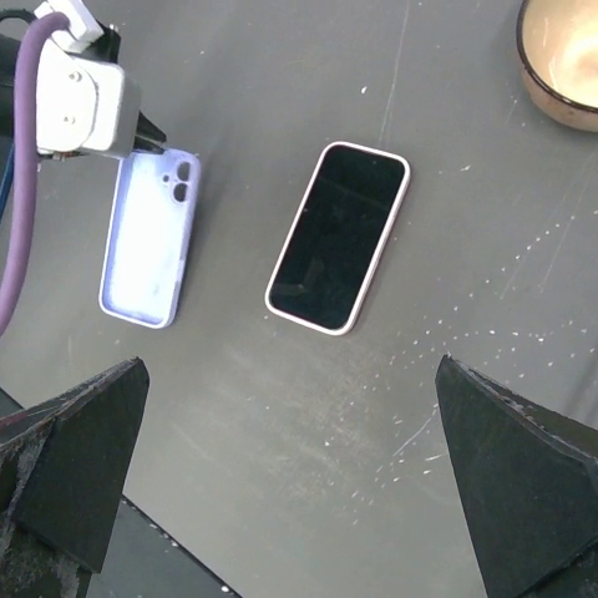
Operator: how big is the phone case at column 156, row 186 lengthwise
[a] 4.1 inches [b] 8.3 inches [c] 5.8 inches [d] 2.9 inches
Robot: c
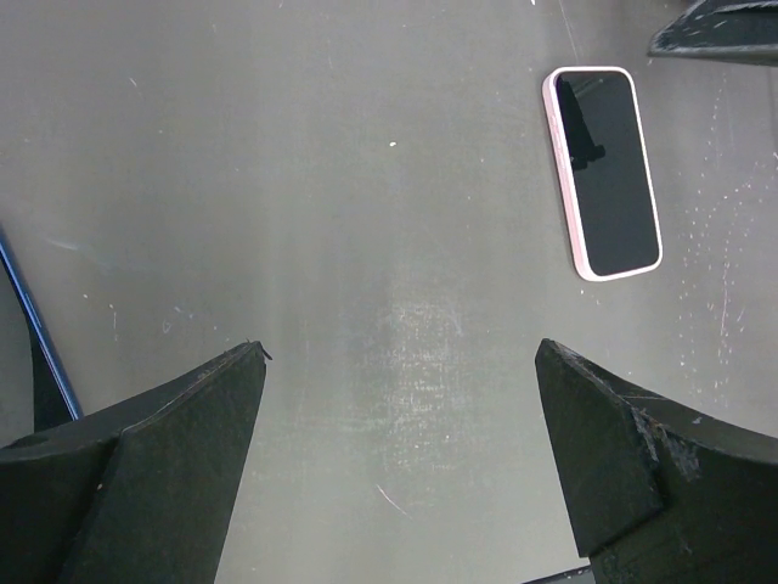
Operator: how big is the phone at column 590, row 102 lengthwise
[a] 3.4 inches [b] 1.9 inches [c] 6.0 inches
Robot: c
